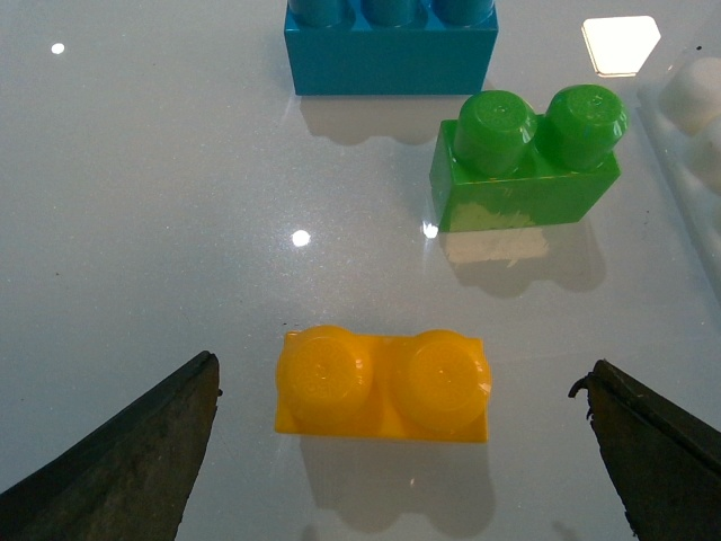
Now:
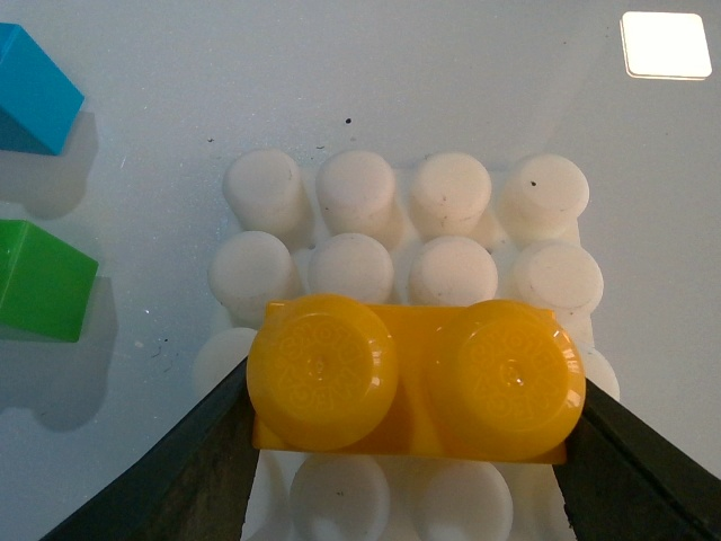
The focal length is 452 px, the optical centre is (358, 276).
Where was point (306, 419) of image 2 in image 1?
moved
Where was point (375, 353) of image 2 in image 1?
moved
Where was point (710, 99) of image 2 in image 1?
out of view
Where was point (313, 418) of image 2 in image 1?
moved
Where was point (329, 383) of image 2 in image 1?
moved
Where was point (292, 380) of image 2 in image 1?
moved
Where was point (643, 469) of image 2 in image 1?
on the gripper
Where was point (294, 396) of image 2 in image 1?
moved
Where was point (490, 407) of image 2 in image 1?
moved
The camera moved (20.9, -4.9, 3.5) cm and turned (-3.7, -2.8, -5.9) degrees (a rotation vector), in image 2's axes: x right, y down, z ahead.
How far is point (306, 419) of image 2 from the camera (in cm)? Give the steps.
Match in image 1: it moved, so can't triangulate
Estimated depth ~ 7.0 cm
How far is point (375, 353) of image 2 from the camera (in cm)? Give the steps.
Match in image 1: it moved, so can't triangulate
Estimated depth ~ 7.3 cm
